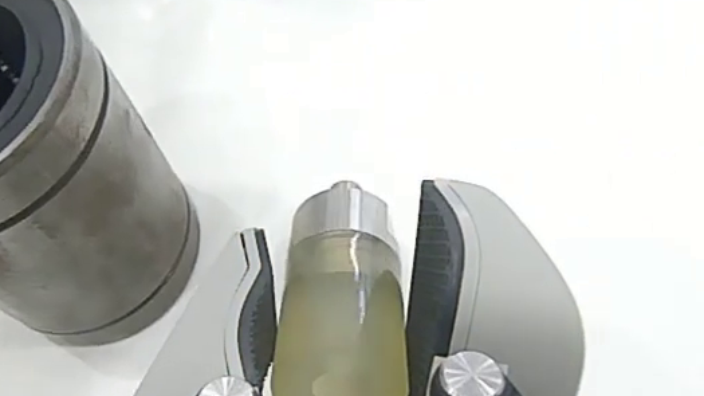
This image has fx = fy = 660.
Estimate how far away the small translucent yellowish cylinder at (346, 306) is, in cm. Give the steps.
True span: about 2.1 cm
Edges: (282, 306), (404, 306)
Apparent span = 404 - 282 = 122 px
Distance from the camera = focal length * true span / apparent span = 660 * 2.1 / 122 = 11.4 cm
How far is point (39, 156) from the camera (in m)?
0.109
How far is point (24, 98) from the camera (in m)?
0.109
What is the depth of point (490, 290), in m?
0.095
